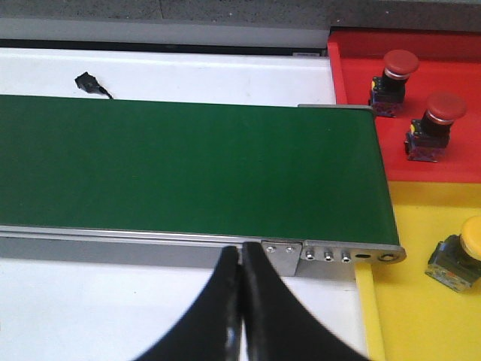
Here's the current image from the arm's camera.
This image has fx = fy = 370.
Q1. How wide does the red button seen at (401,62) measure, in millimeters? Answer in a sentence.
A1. The true width of the red button seen at (401,62) is 35 mm.

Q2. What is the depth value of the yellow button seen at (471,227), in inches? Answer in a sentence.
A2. The range from the camera to the yellow button seen at (471,227) is 11.4 in.

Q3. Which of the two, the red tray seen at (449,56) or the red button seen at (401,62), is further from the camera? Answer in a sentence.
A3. Looking at the red tray seen at (449,56) and the red button seen at (401,62), the one further back is the red tray.

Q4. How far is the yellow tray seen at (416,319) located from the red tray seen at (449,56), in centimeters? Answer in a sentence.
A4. Going straight from the yellow tray seen at (416,319) to the red tray seen at (449,56) covers 37.4 cm.

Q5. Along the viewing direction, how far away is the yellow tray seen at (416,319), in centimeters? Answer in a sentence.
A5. The yellow tray seen at (416,319) is at a depth of 32.2 cm.

